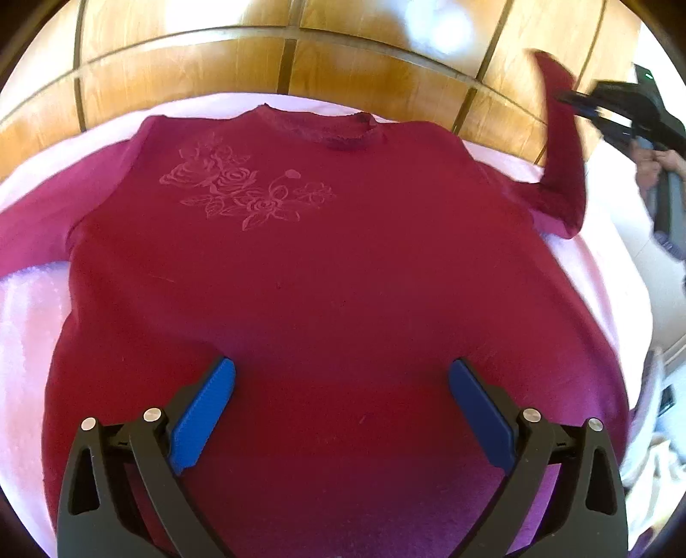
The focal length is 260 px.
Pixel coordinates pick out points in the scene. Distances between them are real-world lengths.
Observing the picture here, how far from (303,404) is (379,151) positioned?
0.22 meters

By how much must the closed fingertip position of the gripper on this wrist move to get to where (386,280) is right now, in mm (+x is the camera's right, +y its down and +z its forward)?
(23, -36, 9)

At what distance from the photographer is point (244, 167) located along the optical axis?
0.565ft

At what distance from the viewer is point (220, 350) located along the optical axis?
10.2 centimetres

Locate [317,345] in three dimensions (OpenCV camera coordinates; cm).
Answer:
(-1.2, 2.7, 11.3)

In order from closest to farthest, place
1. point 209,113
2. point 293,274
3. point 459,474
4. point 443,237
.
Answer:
point 459,474
point 293,274
point 443,237
point 209,113

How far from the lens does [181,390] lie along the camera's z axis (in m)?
0.07

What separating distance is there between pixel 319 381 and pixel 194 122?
0.844 feet

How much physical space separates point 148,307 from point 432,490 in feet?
0.50

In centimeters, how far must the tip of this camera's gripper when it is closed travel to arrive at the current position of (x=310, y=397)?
3.5

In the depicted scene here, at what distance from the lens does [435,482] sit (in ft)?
0.27

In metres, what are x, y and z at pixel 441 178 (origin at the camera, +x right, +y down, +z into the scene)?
(0.089, -0.096, 0.215)

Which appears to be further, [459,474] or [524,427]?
[459,474]

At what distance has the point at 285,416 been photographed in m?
0.09

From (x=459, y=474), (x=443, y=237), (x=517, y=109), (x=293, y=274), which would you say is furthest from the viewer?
(x=517, y=109)

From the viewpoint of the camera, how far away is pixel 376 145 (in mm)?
230

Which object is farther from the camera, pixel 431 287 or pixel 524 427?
pixel 431 287

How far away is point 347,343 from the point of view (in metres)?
0.12

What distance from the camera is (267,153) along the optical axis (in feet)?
0.61

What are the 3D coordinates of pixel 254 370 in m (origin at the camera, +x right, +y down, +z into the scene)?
(-0.037, 0.036, 0.101)

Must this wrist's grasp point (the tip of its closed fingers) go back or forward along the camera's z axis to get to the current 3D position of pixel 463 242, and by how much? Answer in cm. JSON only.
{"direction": "forward", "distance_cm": 4.0}

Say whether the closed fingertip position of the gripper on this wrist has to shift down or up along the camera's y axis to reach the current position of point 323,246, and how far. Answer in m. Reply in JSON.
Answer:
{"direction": "up", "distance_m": 0.055}

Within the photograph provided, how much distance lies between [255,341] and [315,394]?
0.112 feet

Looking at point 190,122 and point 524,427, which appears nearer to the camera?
point 524,427

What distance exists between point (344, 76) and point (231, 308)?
424 millimetres

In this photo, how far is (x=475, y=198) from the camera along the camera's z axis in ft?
0.69

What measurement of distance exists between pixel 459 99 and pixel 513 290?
0.47m
